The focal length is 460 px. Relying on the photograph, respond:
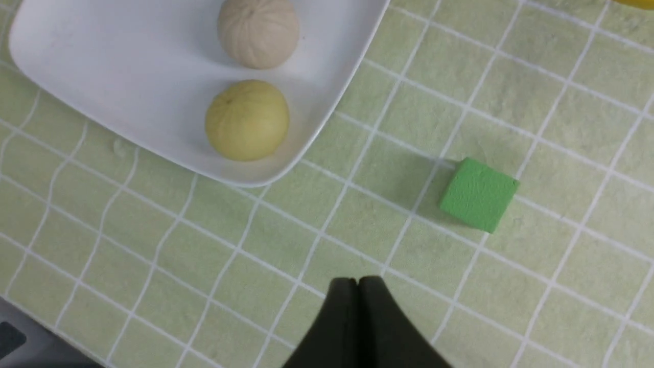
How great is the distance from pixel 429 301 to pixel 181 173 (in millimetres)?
197

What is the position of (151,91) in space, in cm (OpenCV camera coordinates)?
(-13.4, -7.3, 33.8)

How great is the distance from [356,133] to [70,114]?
0.719ft

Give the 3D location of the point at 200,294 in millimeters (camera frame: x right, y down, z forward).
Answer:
(-97, 72, 331)

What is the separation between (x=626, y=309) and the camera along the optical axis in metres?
0.289

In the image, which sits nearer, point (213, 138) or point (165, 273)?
point (213, 138)

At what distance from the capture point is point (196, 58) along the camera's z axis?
0.333 meters

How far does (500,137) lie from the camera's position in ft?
1.004

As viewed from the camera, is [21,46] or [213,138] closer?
[213,138]

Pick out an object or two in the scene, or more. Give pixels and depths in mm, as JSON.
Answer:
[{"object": "green cube", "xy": [479, 194], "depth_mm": 272}]

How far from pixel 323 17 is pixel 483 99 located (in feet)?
0.402

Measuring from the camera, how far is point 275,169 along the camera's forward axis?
305 millimetres

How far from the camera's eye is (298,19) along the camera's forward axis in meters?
0.324

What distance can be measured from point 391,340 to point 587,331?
262 millimetres

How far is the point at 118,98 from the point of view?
0.342 meters

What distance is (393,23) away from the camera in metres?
0.320

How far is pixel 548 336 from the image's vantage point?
0.295 metres
